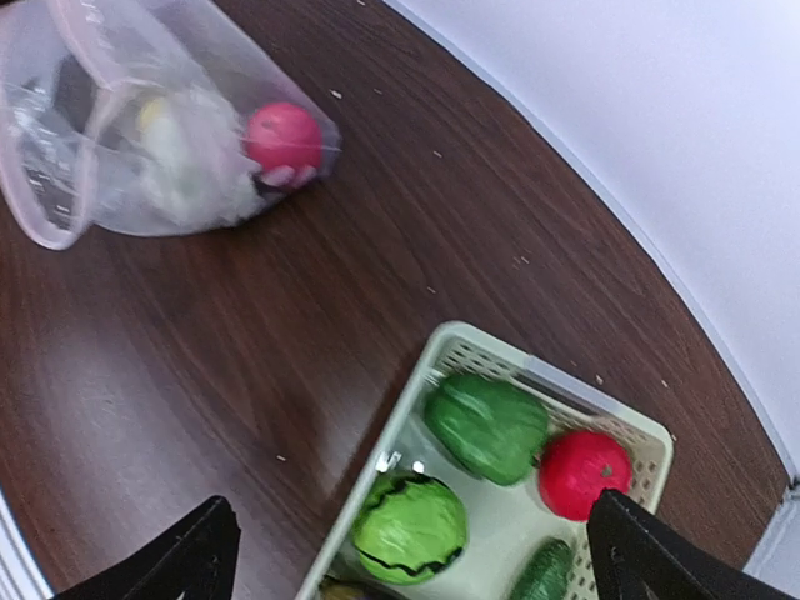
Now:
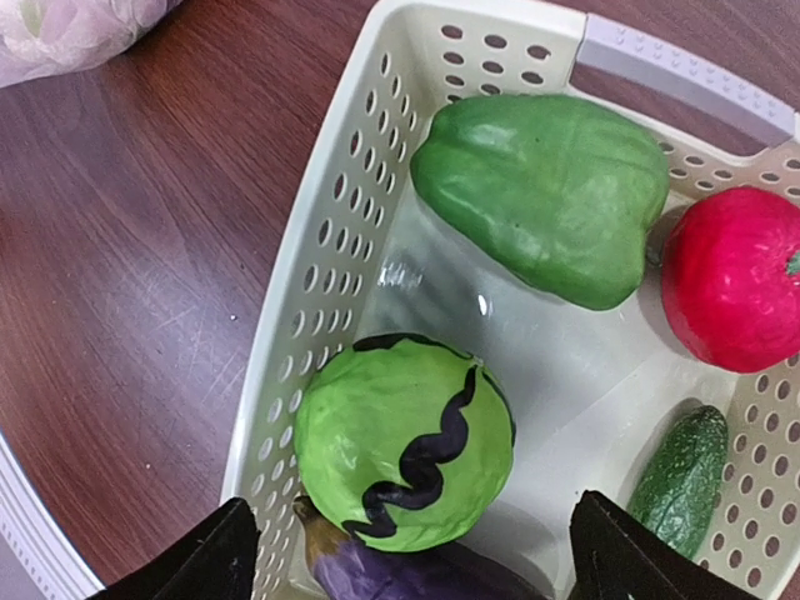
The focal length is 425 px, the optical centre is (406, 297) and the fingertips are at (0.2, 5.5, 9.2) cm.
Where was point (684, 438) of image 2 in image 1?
[544, 554]
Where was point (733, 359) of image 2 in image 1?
[572, 514]
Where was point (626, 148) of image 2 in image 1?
[531, 416]
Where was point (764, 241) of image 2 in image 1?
[592, 461]
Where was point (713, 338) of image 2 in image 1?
[561, 503]
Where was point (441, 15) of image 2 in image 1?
[464, 342]
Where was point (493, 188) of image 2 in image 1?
[467, 427]
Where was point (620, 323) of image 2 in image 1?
[512, 492]
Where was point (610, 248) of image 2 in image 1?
[514, 461]
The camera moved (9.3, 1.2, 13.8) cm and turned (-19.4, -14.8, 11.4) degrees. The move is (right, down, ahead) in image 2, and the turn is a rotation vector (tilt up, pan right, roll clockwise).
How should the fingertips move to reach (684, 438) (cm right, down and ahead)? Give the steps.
In image 1: (544, 554)
Lens distortion: too large to triangulate
Depth by eye ≈ 15.0 cm
Right of the camera ≈ 12.1 cm
Down from the camera ≈ 6.1 cm
From the fingertips = (right, down, depth) - fingertips = (12.1, 6.1, 15.0) - (0.2, 5.5, 9.2) = (11.9, 0.6, 5.8) cm
Between the fingers? no
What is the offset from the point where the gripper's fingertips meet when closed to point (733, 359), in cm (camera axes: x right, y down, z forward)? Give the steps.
In image 1: (572, 514)
Lens distortion: too large to triangulate
Depth by eye ≈ 12.4 cm
Right of the camera ≈ 12.1 cm
Down from the camera ≈ 2.3 cm
From the fingertips = (right, down, depth) - fingertips = (12.1, 2.3, 12.4) - (0.2, 5.5, 9.2) = (11.9, -3.2, 3.2) cm
Between the fingers? no
